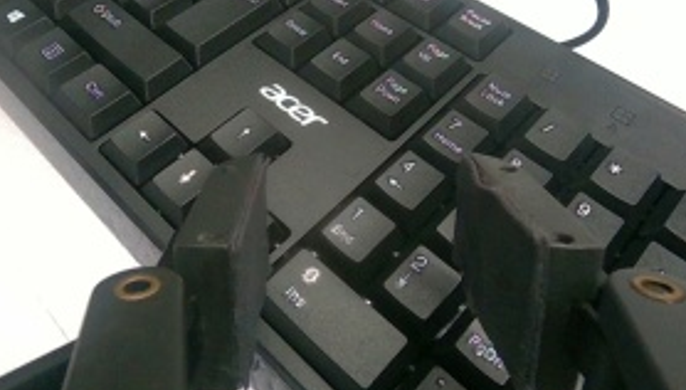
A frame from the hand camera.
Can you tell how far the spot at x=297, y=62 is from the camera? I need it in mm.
Around 159 mm.

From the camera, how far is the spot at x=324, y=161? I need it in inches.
Estimated at 5.6 in.

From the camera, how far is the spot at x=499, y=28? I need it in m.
It's roughly 0.165 m from the lens.

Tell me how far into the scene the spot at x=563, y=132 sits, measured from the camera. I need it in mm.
143 mm, roughly.

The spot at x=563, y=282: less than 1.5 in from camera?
No

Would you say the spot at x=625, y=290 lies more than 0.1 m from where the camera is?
No

